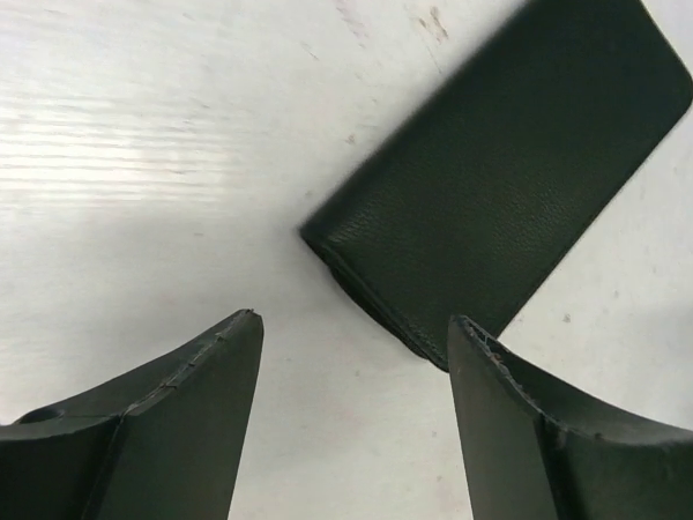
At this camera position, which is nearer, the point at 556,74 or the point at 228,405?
the point at 228,405

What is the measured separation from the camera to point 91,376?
0.21 meters

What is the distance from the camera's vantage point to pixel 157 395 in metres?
0.09

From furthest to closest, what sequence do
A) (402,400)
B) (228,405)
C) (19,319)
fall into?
(402,400) → (19,319) → (228,405)

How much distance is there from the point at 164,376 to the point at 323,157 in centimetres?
15.8

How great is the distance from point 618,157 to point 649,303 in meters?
0.12

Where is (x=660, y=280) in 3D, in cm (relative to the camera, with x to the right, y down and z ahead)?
(21.4, 1.4, 32.8)

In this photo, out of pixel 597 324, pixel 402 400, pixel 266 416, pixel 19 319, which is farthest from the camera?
pixel 597 324

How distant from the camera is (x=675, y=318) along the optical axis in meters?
0.34

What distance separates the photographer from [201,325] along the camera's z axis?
0.22m

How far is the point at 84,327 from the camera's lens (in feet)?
0.67

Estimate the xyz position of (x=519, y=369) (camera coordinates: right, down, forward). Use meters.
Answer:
(0.034, 0.022, 0.097)

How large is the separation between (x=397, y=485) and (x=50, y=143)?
23.0cm

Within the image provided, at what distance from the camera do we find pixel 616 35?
25.9cm

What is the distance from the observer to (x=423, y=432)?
0.27 m

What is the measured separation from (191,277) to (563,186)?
0.19 m

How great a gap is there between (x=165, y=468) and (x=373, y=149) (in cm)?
18.7

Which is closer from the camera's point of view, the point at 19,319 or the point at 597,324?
the point at 19,319

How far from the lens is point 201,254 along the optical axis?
0.718 ft

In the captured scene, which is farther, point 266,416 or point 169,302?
point 266,416

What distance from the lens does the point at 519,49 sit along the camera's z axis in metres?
0.24

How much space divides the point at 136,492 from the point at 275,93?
18.5 cm

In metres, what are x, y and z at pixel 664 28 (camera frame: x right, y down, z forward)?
(0.203, -0.148, 0.308)
